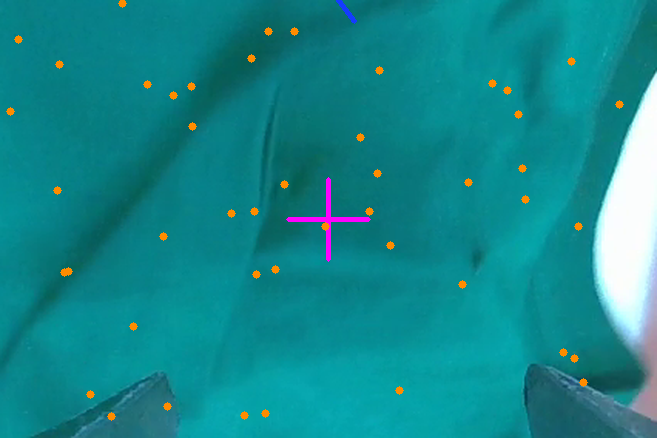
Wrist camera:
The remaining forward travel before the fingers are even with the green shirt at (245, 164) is 7.3 centimetres.
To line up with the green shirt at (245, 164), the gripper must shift left.
